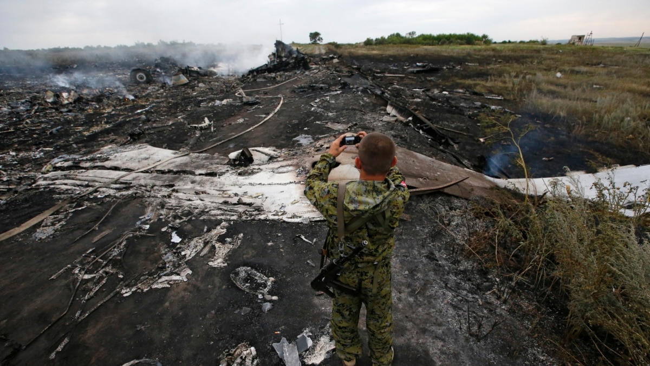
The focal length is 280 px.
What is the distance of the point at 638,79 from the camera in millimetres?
12609

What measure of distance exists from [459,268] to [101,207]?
5.21 m

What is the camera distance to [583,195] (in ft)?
10.3

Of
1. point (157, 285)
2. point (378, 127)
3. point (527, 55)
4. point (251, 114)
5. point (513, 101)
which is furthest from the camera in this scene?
point (527, 55)

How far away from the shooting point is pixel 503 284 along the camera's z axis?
2.83 metres

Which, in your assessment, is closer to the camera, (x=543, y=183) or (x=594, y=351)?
(x=594, y=351)

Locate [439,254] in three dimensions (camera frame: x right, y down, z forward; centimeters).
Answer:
(134, 84, 324)

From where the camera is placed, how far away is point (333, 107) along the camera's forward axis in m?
8.78

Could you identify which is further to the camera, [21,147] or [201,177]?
[21,147]

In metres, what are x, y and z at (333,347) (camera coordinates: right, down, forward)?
(0.07, 1.36, 2.29)

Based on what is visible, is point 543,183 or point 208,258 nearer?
point 208,258

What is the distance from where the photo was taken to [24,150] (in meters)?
7.09

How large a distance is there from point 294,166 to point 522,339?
13.0ft

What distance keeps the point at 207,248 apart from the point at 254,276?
0.83 metres

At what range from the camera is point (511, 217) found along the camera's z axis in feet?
11.7

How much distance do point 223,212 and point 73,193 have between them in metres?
2.92

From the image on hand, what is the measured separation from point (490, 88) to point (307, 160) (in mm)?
12016

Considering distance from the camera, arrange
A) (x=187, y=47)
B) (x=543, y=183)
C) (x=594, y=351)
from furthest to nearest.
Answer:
(x=187, y=47), (x=543, y=183), (x=594, y=351)

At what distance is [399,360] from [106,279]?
10.3 feet

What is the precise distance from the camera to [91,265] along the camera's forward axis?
3.22 meters

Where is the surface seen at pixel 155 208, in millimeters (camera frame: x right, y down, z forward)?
(-2594, 389, 4215)

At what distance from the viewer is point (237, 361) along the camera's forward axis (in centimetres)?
220

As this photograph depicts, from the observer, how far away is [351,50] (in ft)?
102
